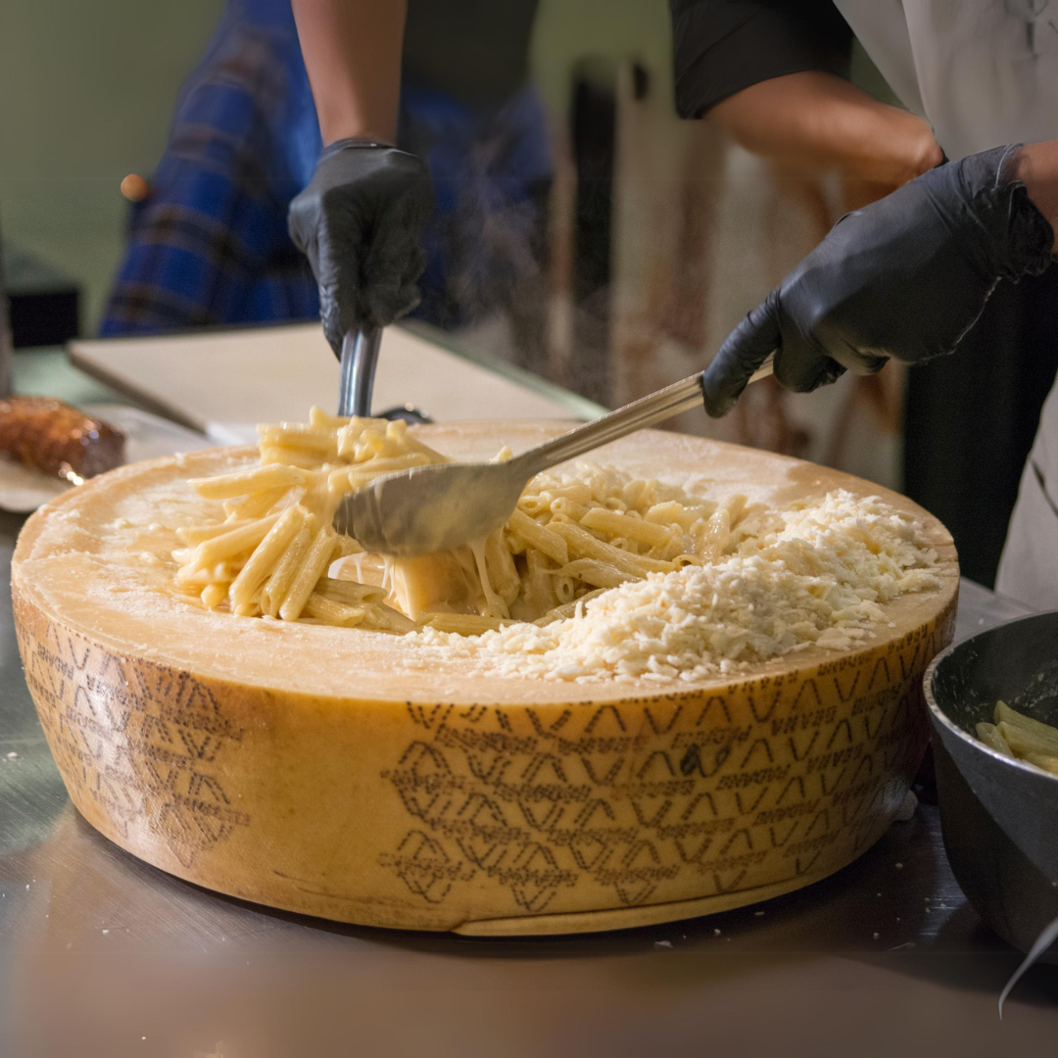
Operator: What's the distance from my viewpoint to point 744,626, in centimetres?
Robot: 67.7cm
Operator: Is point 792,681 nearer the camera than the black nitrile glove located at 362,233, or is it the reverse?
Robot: point 792,681
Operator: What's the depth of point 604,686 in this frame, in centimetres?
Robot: 65.3cm
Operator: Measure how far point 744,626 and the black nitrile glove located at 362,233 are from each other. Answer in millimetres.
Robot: 440mm
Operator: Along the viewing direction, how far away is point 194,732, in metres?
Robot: 0.667m
